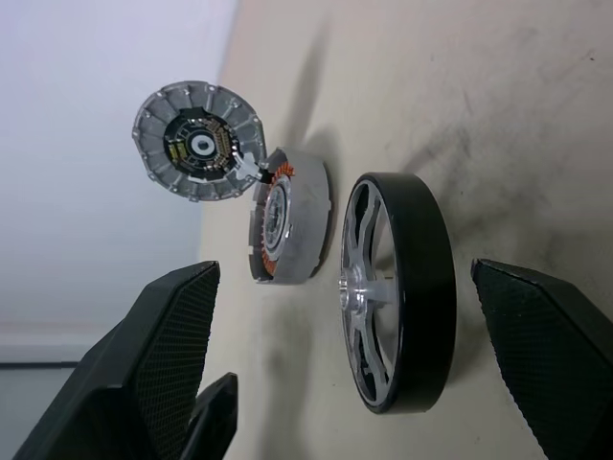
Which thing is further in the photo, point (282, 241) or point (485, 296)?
point (282, 241)

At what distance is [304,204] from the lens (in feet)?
0.686

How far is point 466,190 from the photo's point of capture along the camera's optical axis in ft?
0.405

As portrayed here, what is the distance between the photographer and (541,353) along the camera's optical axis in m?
0.072

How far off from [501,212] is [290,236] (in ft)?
0.403

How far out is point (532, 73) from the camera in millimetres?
104

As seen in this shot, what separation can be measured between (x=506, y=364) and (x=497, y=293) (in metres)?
0.016

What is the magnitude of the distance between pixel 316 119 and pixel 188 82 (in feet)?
0.279

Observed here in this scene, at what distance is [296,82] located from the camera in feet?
0.989

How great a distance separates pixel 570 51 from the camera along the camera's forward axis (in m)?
0.094

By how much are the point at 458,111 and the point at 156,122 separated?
0.624ft

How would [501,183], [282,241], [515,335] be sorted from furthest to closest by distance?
[282,241] > [501,183] > [515,335]

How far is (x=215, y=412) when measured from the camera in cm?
21.5

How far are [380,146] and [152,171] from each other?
6.50 inches

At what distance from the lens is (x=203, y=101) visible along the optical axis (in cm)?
24.0

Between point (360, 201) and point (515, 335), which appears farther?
point (360, 201)

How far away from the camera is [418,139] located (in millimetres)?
149

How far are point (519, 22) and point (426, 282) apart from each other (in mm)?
82

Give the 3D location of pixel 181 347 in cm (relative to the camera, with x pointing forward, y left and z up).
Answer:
(7.4, 2.4, -2.3)

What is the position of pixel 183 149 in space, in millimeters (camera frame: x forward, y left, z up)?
(259, 84, 57)

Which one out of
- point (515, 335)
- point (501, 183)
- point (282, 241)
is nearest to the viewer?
point (515, 335)

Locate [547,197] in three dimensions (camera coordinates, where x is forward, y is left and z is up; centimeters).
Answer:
(9.8, -6.3, 0.9)

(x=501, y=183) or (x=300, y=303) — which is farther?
(x=300, y=303)
